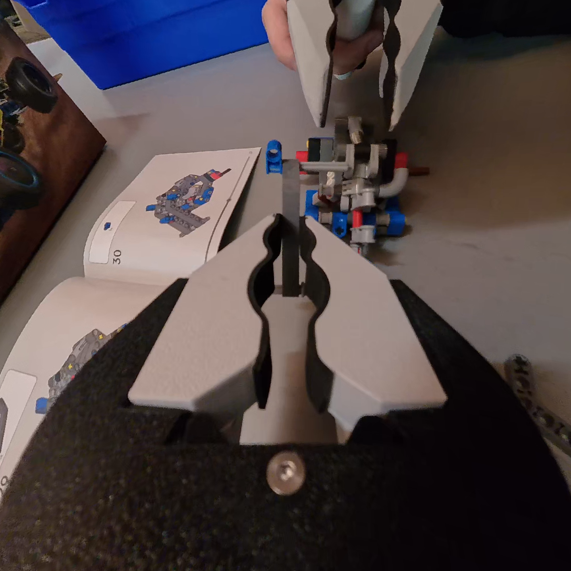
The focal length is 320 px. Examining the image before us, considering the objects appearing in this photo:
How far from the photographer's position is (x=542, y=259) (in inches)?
6.39

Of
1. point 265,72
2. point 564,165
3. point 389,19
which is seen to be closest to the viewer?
point 389,19

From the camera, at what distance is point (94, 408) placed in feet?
0.217

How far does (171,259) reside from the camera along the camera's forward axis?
208mm

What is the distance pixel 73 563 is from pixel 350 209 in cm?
15.2

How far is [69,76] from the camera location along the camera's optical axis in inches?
16.48

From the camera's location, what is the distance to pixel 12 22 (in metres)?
2.979

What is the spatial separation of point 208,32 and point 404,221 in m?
0.321

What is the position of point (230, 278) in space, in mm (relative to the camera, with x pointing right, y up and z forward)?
(-17, 3, 97)

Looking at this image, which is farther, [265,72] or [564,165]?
[265,72]

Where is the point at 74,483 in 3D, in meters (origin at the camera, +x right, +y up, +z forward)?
(-0.034, -0.031, 0.056)

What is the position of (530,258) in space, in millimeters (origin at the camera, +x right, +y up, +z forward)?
(128, 15, 164)

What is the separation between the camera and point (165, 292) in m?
0.092

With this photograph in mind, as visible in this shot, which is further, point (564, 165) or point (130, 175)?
point (130, 175)

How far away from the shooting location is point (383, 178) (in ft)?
0.540

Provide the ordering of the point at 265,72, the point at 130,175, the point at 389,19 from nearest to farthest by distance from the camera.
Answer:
the point at 389,19
the point at 130,175
the point at 265,72

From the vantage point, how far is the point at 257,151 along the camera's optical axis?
0.251 metres

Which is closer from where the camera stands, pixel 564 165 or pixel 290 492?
pixel 290 492

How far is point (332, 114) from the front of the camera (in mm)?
255

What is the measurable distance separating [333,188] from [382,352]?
0.109 metres

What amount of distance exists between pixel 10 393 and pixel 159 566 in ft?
0.644

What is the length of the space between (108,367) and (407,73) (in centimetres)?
16.6
